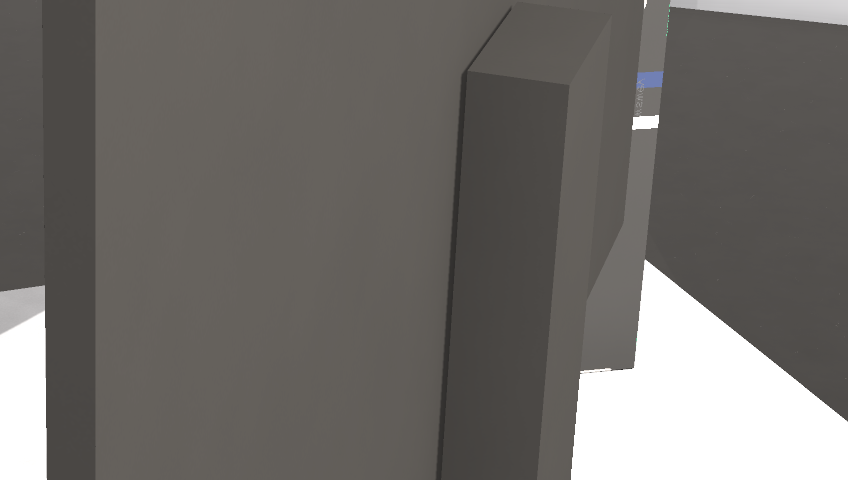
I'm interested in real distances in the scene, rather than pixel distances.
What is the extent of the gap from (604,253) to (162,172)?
0.511m

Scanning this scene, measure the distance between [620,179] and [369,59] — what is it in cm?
40.1

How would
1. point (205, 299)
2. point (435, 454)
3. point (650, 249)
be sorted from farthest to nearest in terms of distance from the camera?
point (650, 249) → point (435, 454) → point (205, 299)

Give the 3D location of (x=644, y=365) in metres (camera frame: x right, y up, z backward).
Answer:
(0.095, -0.054, -1.082)

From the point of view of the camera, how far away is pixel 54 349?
37.4 cm

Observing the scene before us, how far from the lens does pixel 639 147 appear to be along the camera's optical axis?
1.033 m

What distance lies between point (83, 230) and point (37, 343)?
717 millimetres

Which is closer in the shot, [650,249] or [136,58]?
[136,58]

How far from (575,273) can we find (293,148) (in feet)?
0.651

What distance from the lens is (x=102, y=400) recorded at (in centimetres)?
37.9

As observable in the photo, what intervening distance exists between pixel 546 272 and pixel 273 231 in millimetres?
167

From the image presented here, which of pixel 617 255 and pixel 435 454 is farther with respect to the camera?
pixel 617 255

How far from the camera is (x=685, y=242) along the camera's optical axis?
3.469m

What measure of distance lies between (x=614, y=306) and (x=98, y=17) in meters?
0.723

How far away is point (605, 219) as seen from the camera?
87.9 centimetres

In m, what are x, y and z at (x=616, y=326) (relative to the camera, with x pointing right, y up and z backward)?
(0.082, -0.037, -1.066)

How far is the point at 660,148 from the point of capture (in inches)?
148.95

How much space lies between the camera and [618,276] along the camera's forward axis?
1.056 metres

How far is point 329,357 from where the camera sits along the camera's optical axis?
20.26 inches

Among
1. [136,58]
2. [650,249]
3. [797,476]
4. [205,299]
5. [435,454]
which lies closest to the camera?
[136,58]

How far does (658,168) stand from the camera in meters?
3.710

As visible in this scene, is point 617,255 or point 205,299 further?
point 617,255

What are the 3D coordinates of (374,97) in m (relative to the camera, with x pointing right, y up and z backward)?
(-0.010, 0.030, -0.518)
